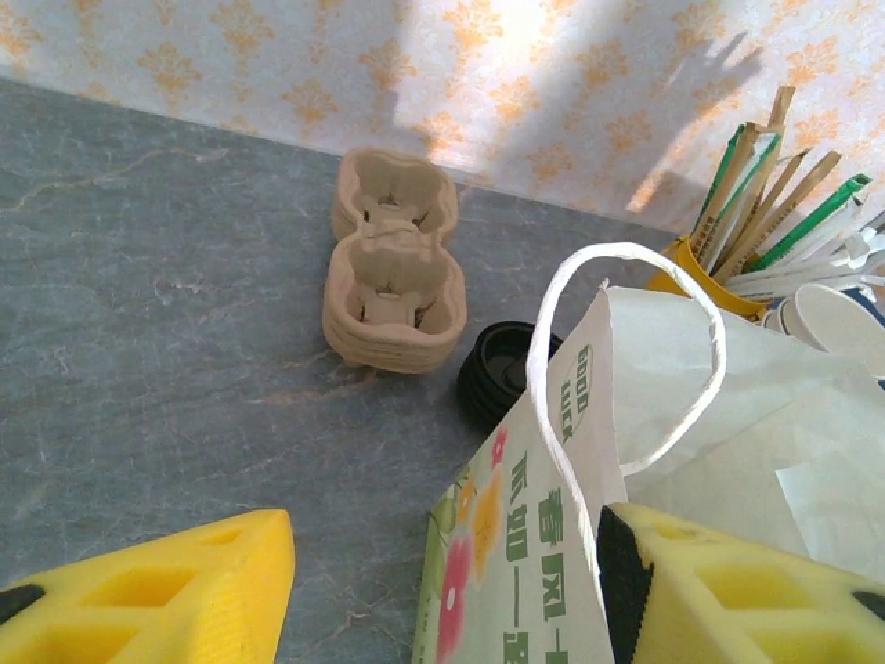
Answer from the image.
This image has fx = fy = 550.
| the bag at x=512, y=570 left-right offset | 2.8 centimeters right. |
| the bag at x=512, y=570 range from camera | 21.7 centimeters. |
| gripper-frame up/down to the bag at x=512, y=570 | 10.8 centimeters down. |
